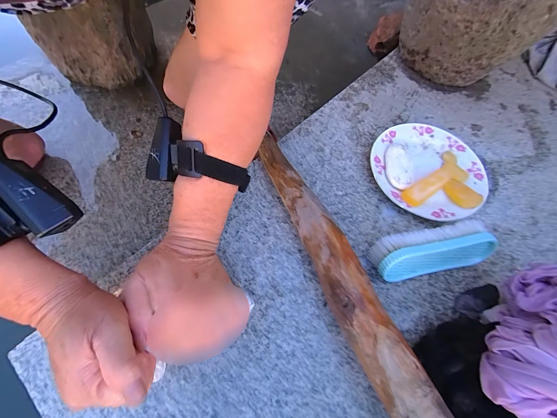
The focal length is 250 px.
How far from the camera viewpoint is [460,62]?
432 mm

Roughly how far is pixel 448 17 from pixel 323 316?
0.486m

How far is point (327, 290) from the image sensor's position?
0.282m

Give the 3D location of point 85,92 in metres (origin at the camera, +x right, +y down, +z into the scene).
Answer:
(-0.412, -0.249, 0.542)

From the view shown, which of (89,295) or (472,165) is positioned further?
(472,165)

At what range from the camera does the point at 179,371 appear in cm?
27.1

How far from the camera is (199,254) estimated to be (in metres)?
0.264

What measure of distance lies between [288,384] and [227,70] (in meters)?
0.320

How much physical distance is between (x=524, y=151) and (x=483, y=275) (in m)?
0.262

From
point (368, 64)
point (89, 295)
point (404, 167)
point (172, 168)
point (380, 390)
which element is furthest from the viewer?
point (368, 64)

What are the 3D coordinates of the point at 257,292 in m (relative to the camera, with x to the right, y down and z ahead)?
(-0.025, 0.102, 0.311)

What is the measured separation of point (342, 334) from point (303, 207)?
0.510 feet

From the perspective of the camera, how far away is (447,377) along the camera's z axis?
0.826ft

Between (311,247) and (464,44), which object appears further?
(464,44)

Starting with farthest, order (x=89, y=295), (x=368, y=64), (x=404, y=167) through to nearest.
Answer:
(x=368, y=64) → (x=404, y=167) → (x=89, y=295)

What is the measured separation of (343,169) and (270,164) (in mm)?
120

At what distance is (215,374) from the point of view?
272 mm

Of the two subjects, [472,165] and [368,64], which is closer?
[472,165]

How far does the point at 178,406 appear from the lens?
0.845ft

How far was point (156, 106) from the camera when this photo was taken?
0.532 m

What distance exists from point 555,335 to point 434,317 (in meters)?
0.119

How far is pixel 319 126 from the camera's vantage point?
43.8cm

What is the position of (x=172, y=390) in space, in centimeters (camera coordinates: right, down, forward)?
(-10.9, 18.8, 26.3)
